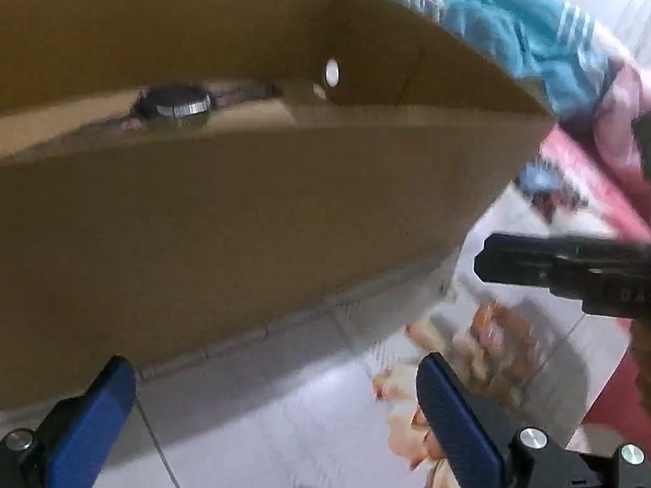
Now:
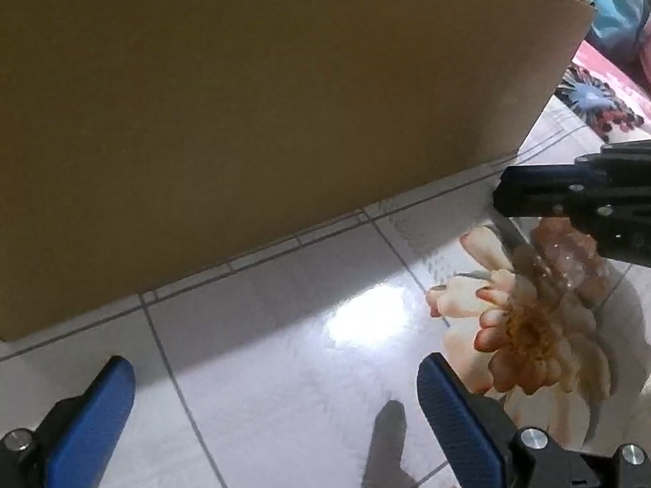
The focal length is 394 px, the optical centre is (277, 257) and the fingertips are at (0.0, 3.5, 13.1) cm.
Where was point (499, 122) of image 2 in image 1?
[449, 219]
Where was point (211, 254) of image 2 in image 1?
[190, 341]
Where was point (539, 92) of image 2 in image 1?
[488, 190]
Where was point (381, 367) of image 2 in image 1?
[336, 441]
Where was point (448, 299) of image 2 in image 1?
[392, 384]
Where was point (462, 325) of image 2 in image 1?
[403, 406]
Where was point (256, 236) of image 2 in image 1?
[229, 326]
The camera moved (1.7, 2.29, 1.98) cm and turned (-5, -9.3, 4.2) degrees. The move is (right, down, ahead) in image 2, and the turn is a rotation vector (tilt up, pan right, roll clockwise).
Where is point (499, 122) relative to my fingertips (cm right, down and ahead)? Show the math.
Same point in image 1: (449, 219)
Lens distortion: too large to triangulate
Depth by eye ~ 16.7 cm
Right of the camera ~ 11.2 cm
Down from the camera ~ -6.8 cm
Offset = (right, down, depth) - fingertips = (11.2, -6.8, 16.7) - (0.0, 3.5, 13.1) = (11.2, -10.3, 3.6) cm
If I closed now, would that point be between the fingertips? no
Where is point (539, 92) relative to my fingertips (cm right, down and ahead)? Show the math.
Same point in image 1: (488, 190)
Lens distortion: too large to triangulate
Depth by eye ~ 16.1 cm
Right of the camera ~ 13.8 cm
Down from the camera ~ -8.7 cm
Offset = (right, down, depth) - fingertips = (13.8, -8.7, 16.1) - (0.0, 3.5, 13.1) = (13.8, -12.2, 3.0) cm
If I closed now, would that point be between the fingertips? no
